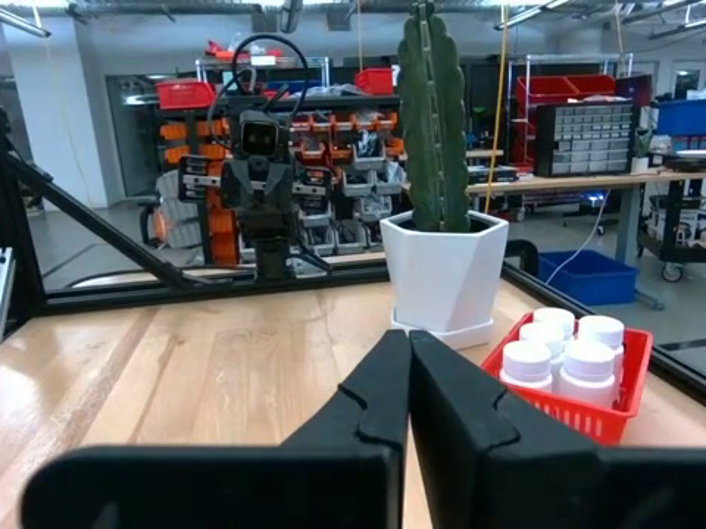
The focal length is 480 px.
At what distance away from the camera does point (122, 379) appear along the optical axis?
1.649 ft

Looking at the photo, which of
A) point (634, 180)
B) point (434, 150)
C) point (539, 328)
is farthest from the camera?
point (634, 180)

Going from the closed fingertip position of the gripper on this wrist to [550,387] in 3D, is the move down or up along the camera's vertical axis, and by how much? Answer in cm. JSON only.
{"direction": "down", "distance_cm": 7.6}

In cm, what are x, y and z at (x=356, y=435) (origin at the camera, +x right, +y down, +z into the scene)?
(0.0, 2.2, 6.0)

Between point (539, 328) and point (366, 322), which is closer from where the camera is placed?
point (539, 328)

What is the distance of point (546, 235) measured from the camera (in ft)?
12.410

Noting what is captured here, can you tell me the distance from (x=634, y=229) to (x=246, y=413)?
10.353 ft

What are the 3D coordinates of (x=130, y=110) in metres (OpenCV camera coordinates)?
(-2.330, -1.608, 5.000)

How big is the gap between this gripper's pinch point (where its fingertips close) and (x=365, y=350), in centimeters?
44.6

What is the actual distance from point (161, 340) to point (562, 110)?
97.73 inches

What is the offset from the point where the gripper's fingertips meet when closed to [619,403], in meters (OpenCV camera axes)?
(0.202, 0.092, 0.267)

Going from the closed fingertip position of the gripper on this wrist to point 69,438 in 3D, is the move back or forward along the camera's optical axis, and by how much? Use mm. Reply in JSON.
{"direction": "forward", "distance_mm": 298}

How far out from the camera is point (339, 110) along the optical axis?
2.402m

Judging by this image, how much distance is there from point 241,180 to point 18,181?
1.163ft

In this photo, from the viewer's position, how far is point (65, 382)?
0.501 m

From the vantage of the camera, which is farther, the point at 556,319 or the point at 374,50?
the point at 374,50

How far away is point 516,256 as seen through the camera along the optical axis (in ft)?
2.668

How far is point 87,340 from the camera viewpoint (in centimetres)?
60.4

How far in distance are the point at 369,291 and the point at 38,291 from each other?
484 millimetres

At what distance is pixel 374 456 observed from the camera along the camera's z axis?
0.035 metres

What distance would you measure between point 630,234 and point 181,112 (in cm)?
275.6

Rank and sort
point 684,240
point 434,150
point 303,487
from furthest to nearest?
1. point 684,240
2. point 434,150
3. point 303,487

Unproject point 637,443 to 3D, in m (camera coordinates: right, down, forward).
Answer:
(0.220, 0.138, 0.363)

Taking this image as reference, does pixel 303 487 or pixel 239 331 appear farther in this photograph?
pixel 239 331

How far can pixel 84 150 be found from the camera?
4972 millimetres

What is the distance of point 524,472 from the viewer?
4.8cm

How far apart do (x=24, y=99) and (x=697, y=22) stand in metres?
6.739
